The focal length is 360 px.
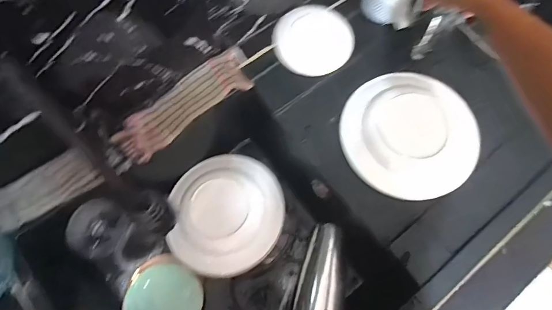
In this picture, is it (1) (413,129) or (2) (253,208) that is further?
(2) (253,208)

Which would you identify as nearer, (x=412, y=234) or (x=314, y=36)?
(x=412, y=234)

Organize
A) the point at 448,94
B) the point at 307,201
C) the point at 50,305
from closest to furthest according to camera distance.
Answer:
the point at 50,305 → the point at 448,94 → the point at 307,201

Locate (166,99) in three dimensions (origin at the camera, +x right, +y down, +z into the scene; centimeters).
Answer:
(-18.6, -9.5, 61.6)

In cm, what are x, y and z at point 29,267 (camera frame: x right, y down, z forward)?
(-37.1, 16.8, 54.4)

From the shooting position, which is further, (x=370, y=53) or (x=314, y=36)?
(x=370, y=53)

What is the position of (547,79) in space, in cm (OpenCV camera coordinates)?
(28.9, -8.0, 38.5)

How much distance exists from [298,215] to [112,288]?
0.39m

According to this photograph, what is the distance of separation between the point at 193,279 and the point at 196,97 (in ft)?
1.09

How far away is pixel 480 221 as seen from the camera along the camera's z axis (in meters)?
0.58

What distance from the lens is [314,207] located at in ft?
2.27

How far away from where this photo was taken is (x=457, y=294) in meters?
0.53

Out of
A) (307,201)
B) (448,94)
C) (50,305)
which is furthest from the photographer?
(307,201)

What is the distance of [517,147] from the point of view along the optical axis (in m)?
0.60

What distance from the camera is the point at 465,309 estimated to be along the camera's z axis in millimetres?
527

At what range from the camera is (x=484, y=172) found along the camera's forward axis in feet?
1.96

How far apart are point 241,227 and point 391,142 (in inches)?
12.13

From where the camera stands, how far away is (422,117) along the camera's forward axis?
58.6 cm

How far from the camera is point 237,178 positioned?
692 millimetres

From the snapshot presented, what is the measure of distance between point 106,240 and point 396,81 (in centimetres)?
53.6

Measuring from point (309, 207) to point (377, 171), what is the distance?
17.9cm

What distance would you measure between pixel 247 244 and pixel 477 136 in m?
0.44

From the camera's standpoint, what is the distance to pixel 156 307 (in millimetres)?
643
